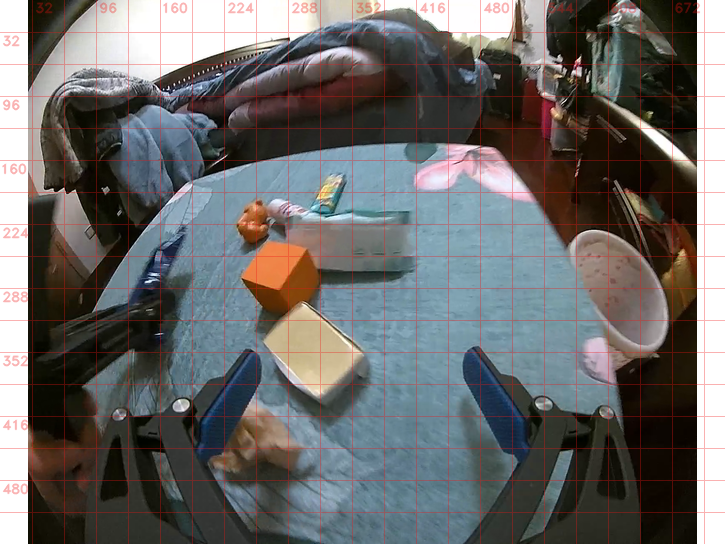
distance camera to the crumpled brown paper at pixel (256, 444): 9 cm.
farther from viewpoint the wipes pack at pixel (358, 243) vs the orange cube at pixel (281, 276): The wipes pack.
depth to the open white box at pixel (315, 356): 13 cm.
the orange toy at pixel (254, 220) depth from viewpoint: 22 cm.
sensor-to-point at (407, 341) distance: 15 cm.
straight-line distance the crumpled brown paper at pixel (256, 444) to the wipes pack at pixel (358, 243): 14 cm.
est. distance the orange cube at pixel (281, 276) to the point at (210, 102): 101 cm.
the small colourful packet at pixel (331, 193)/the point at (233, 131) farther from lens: The point at (233, 131).
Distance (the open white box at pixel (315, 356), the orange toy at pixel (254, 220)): 16 cm.
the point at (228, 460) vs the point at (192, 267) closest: The point at (228, 460).
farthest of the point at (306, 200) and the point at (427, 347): The point at (306, 200).
